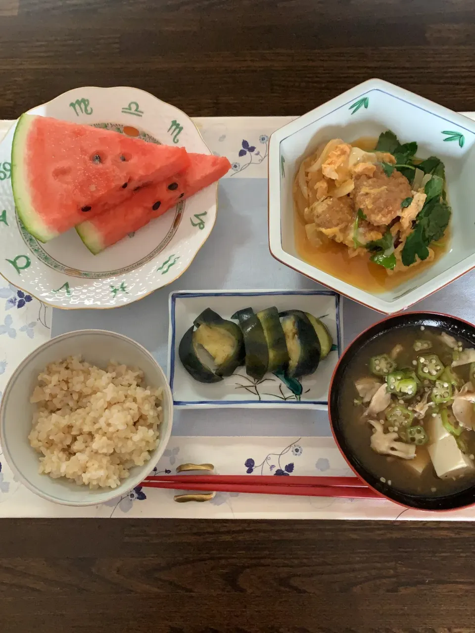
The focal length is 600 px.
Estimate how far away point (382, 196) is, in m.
0.439
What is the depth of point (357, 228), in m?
0.447
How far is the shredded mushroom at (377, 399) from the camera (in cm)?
40.6
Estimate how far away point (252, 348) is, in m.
0.434
